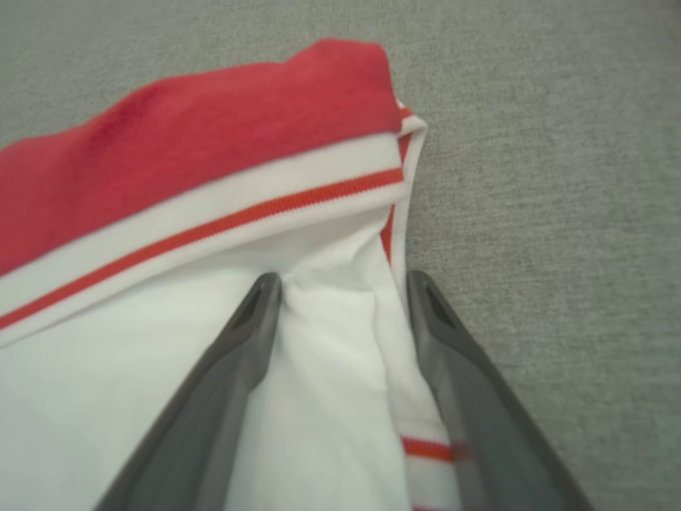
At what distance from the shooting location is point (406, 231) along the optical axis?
0.332 feet

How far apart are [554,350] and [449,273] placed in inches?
1.19

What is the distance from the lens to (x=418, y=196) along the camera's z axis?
0.347ft

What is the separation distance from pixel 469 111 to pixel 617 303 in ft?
0.234

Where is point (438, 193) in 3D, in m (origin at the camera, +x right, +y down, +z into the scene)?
(0.029, -0.019, 0.105)

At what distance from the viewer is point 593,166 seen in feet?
0.332

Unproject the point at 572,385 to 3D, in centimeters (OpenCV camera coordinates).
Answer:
(5.3, 3.0, 8.0)

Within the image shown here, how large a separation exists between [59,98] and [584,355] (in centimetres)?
23.4

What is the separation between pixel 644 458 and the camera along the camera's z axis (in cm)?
7.3

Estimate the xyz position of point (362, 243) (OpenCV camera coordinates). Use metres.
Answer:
(0.006, -0.003, 0.097)

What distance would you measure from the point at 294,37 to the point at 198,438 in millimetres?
154

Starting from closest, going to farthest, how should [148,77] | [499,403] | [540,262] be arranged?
[499,403], [540,262], [148,77]

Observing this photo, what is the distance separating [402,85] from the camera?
0.125m

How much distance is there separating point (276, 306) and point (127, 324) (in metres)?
0.048

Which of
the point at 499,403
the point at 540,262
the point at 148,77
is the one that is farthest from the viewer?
the point at 148,77

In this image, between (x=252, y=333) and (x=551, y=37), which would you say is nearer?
(x=252, y=333)

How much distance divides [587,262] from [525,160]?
0.035 m

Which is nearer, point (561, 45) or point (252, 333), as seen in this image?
point (252, 333)

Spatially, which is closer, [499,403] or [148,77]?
[499,403]

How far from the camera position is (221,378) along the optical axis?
0.073m

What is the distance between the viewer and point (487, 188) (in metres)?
0.103

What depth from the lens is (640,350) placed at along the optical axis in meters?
0.081

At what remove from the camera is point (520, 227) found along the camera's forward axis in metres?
0.097
